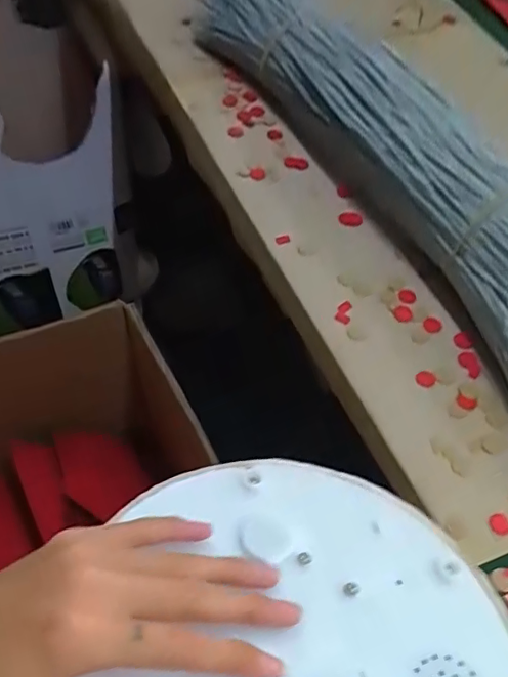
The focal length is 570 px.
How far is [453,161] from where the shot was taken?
42.9 cm

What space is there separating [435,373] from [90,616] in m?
0.29

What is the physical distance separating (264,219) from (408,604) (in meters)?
0.32

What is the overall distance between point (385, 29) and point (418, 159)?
0.28 m

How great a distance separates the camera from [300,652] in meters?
0.23

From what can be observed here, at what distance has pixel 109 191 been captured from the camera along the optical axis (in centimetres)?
84.4

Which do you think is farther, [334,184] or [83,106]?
[83,106]

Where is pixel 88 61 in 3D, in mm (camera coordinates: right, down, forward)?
(-234, -367, 895)

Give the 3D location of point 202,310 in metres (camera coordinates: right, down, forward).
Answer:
(-0.103, -0.042, 1.142)

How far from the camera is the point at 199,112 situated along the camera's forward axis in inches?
22.28

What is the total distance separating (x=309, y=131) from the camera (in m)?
0.52

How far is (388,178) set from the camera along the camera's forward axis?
1.479 feet

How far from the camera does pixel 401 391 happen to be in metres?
0.39

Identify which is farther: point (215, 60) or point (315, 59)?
point (215, 60)

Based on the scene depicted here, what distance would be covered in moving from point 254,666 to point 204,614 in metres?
0.03

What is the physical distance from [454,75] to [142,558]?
0.60m

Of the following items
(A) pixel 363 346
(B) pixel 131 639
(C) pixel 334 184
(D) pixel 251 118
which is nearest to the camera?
(B) pixel 131 639

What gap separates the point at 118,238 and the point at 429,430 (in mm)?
671

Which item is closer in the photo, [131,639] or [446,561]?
[131,639]

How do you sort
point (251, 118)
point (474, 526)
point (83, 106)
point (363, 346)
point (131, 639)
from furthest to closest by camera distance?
point (83, 106), point (251, 118), point (363, 346), point (474, 526), point (131, 639)

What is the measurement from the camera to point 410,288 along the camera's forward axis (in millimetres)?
450

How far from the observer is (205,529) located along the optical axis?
267 millimetres

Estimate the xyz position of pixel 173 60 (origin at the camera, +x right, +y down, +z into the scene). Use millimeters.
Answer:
(-81, -258, 633)
